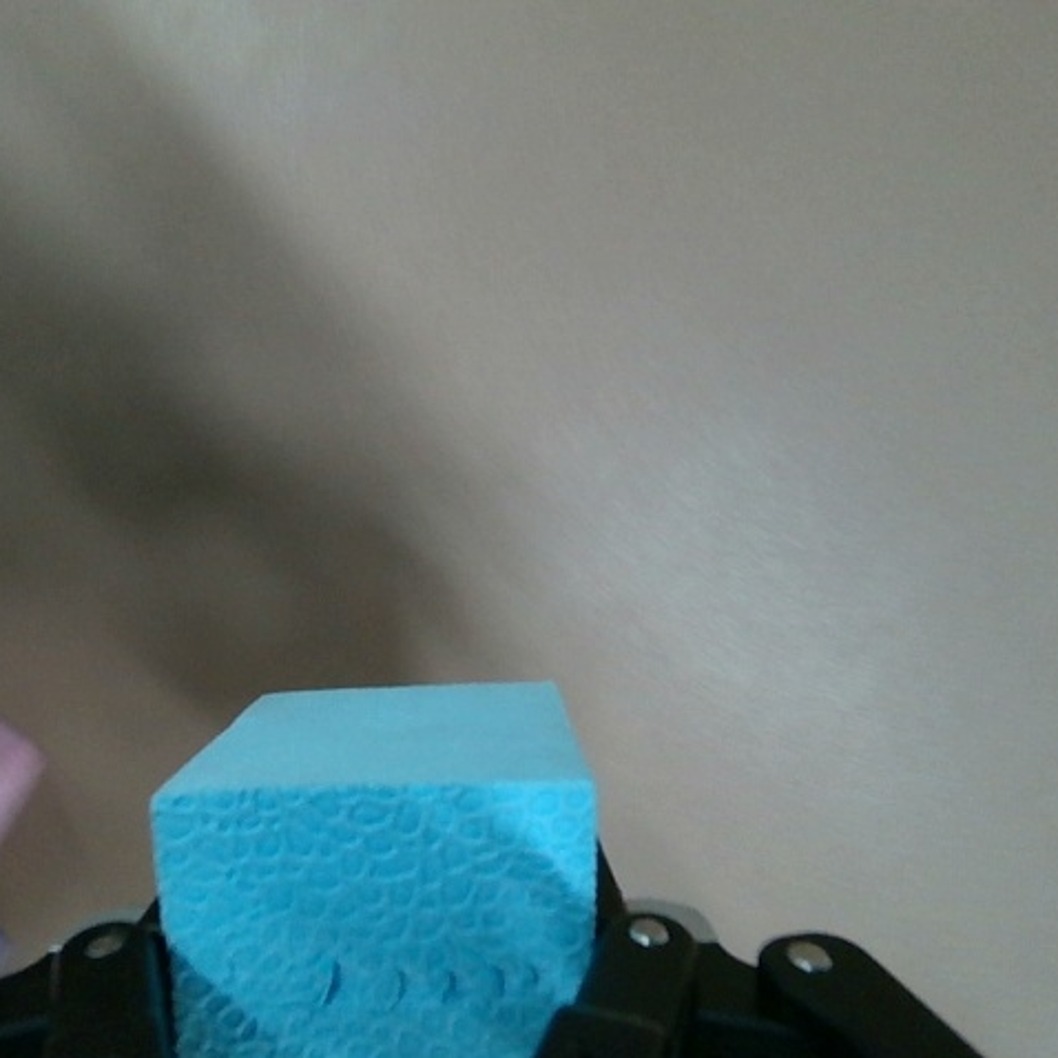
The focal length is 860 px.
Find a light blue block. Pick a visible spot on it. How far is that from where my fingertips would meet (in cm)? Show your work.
Where the fingertips would meet: at (402, 846), depth ≈ 16.4 cm
Light blue block: at (377, 853), depth ≈ 11.1 cm
Ahead = object depth − fingertip depth = 11.1 − 16.4 = -5.3 cm
Right of the fingertips ≈ 0.0 cm
Down from the fingertips ≈ -1.9 cm
Distance = √(ahead² + right² + down²) = √((-5.3)² + 0.0² + (-1.9)²) = 5.6 cm
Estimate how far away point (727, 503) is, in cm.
25.5
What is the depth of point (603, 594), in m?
0.26
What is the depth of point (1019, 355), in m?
0.25
